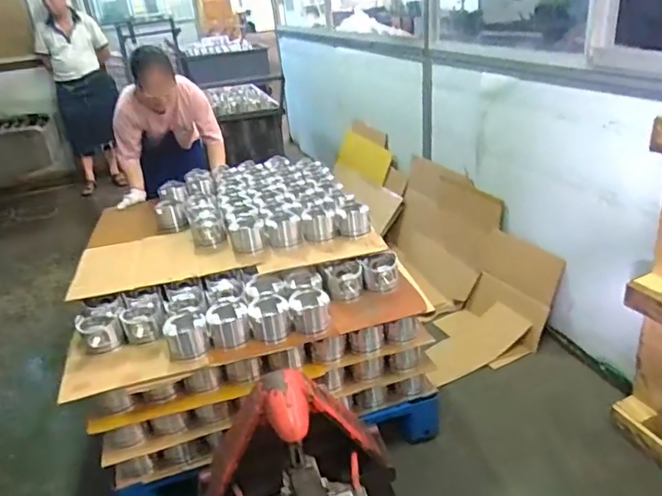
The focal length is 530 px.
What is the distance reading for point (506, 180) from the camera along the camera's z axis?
2.257m

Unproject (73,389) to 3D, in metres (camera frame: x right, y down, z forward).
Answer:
(-0.664, 0.363, 1.375)

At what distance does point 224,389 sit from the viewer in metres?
1.483

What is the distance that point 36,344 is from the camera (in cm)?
234.9

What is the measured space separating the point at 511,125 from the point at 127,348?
1.618 m

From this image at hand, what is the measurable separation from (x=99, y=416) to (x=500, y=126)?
1767 mm

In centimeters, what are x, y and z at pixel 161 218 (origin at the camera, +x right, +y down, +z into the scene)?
(-62.0, -10.8, 195.0)

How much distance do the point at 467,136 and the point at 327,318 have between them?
1.288 meters

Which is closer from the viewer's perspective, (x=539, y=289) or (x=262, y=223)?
(x=262, y=223)

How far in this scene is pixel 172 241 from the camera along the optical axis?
6.074 ft

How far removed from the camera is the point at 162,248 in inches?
71.24

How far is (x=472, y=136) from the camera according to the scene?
234.4cm

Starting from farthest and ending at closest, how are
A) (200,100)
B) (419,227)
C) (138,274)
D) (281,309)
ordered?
1. (419,227)
2. (200,100)
3. (138,274)
4. (281,309)

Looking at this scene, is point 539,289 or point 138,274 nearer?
point 138,274

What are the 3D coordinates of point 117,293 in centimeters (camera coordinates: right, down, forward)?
(-64.2, 13.7, 160.5)

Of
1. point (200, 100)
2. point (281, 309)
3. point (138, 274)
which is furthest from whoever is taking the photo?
point (200, 100)

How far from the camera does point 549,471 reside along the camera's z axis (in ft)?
5.132

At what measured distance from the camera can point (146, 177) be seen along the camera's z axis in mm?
2365

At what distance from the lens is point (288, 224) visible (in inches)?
66.77

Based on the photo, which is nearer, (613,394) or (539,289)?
(613,394)

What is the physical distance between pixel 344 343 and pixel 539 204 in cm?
109.5

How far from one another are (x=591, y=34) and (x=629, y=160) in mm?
411

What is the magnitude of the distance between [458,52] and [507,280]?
104.3cm
